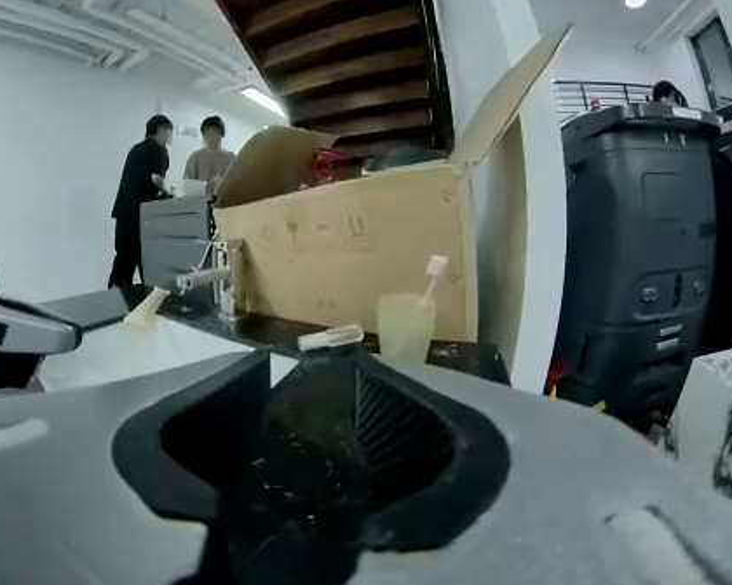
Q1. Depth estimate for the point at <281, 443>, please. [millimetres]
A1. Somewhere near 243 mm.

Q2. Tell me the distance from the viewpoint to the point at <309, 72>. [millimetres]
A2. Depth: 1451 mm.

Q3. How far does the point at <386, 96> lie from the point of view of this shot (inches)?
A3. The depth is 63.4 in.

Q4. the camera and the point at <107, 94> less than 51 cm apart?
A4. no

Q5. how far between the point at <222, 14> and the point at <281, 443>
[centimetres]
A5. Estimated: 214.1 cm.

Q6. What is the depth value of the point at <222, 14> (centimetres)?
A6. About 90.6 cm.

